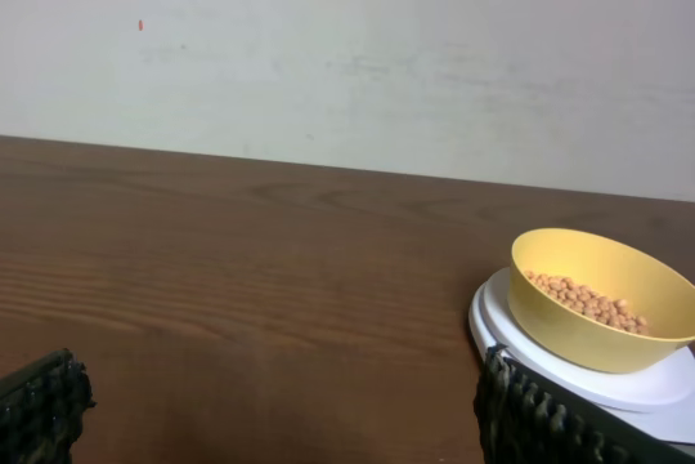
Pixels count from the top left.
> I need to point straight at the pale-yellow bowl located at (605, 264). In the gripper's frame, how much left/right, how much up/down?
25.1 centimetres to the right / 9.4 centimetres down.
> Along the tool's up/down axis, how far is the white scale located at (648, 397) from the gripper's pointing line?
13.7 centimetres down.
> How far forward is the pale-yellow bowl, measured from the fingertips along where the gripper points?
About 21.1 centimetres.
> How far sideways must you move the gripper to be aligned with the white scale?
22.9 centimetres to the right.
